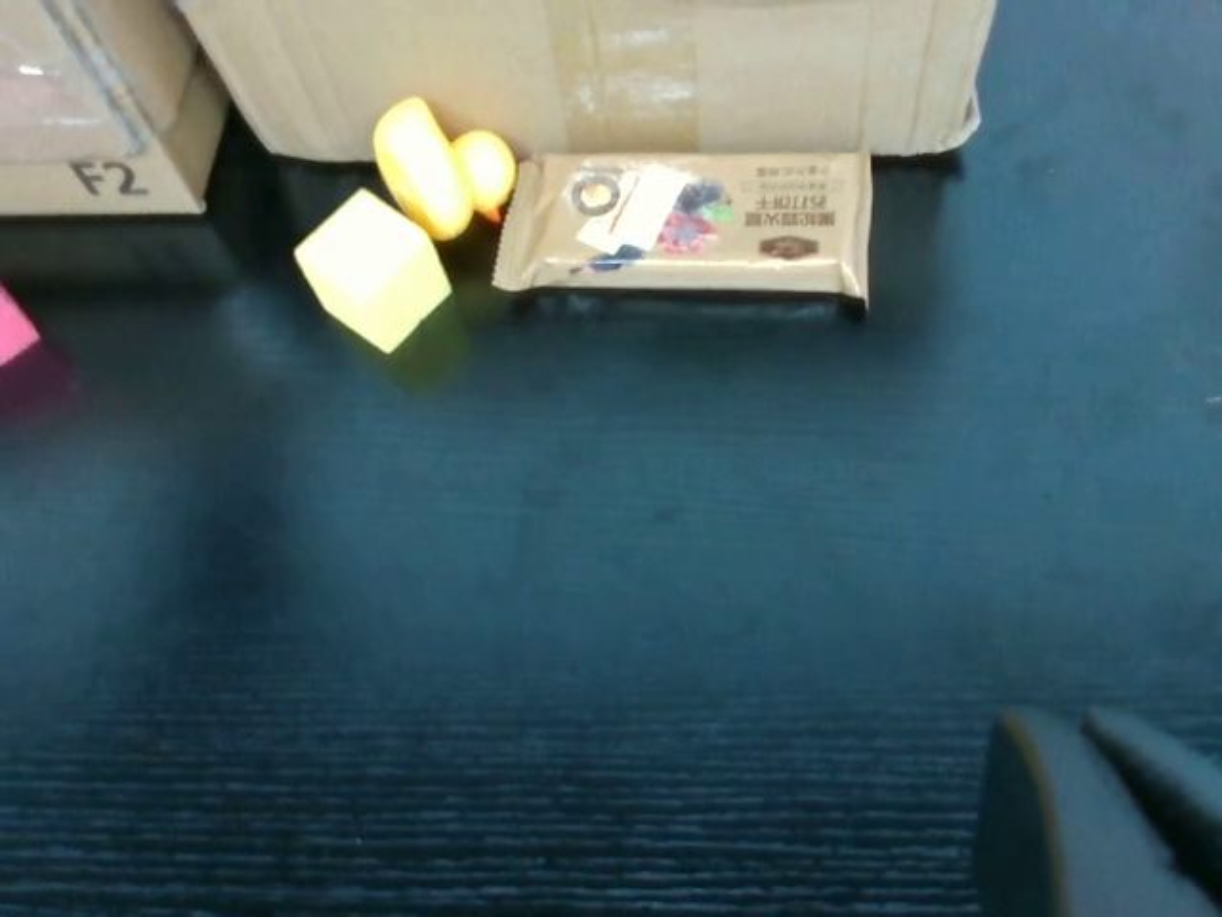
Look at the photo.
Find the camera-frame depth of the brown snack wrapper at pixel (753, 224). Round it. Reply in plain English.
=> The camera is separated from the brown snack wrapper at pixel (753, 224) by 42cm.
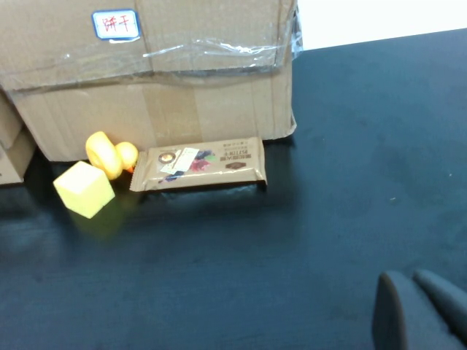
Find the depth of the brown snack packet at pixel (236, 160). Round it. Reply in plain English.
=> The camera is separated from the brown snack packet at pixel (236, 160) by 45cm.
